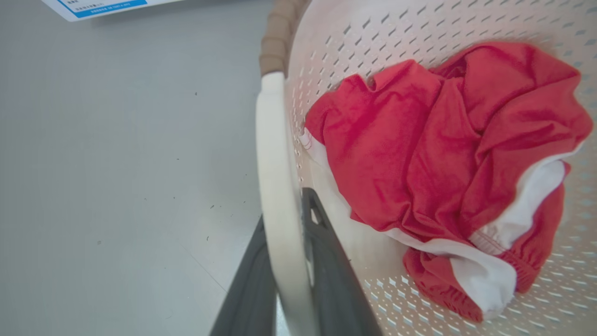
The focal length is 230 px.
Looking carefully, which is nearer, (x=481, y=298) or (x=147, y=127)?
(x=481, y=298)

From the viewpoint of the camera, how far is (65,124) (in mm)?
212

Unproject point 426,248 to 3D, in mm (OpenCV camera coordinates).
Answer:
(100, 66, 170)

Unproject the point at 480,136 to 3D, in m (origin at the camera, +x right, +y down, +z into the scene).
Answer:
(0.145, -0.020, 0.174)

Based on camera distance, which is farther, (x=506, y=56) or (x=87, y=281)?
(x=87, y=281)

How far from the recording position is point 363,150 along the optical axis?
0.204m

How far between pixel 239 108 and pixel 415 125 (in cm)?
16.2

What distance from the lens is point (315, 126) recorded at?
8.27 inches

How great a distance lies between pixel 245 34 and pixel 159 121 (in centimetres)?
11.7

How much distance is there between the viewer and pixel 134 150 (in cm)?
21.6

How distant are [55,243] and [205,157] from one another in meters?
0.171

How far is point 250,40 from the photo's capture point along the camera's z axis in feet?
0.716

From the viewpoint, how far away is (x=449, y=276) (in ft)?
0.489

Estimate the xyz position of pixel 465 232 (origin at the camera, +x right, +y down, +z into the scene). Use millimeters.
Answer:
(133, 56, 175)

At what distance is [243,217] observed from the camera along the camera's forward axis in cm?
22.1

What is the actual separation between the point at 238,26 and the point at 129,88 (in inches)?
4.69

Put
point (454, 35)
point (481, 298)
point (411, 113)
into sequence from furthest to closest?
point (411, 113), point (454, 35), point (481, 298)

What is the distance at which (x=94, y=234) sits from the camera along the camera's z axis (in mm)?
215

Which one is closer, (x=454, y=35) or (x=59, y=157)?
(x=454, y=35)

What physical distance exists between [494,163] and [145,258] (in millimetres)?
308

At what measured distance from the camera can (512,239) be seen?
0.503 feet

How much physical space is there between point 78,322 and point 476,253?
1.162 ft

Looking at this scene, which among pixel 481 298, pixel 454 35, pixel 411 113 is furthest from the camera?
pixel 411 113
